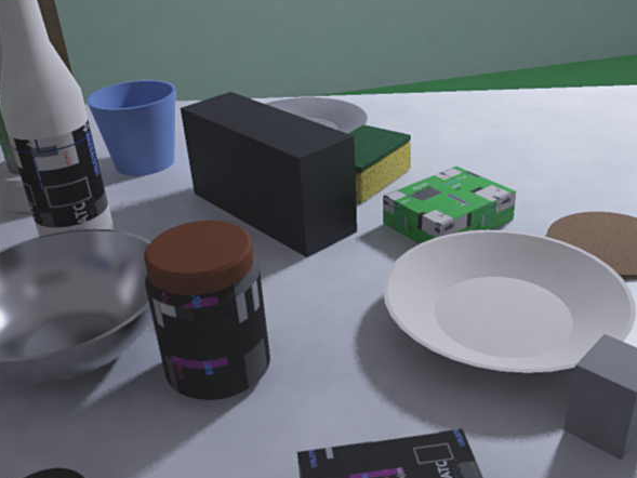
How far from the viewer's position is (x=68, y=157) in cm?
52.2

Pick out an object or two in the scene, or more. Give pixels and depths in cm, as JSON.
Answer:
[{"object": "box", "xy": [448, 206], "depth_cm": 56.4}, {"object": "coaster", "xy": [611, 240], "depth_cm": 55.0}, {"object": "jar", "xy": [208, 308], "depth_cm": 38.4}, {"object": "plate", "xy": [507, 300], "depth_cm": 49.0}]

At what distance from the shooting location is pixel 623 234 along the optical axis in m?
0.557

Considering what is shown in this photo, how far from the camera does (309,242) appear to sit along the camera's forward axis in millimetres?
557

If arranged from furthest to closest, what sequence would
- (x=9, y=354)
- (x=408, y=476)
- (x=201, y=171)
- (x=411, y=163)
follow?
(x=411, y=163) → (x=201, y=171) → (x=9, y=354) → (x=408, y=476)

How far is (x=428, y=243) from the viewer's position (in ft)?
1.721

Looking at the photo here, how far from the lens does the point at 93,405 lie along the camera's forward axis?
0.428 meters

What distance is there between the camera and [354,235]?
588 millimetres

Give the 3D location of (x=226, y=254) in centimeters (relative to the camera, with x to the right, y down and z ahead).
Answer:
(-5.2, 0.9, 39.1)

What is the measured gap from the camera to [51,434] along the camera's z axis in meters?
0.409

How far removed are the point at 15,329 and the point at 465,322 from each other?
31.5cm

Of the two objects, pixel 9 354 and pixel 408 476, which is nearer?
pixel 408 476

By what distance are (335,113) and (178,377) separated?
0.470 metres

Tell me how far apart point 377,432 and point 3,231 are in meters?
0.414

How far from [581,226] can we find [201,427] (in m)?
0.350

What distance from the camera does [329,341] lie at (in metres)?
0.469

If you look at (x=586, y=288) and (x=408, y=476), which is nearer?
(x=408, y=476)

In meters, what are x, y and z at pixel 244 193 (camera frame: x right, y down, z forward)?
(-0.064, -0.040, 0.598)
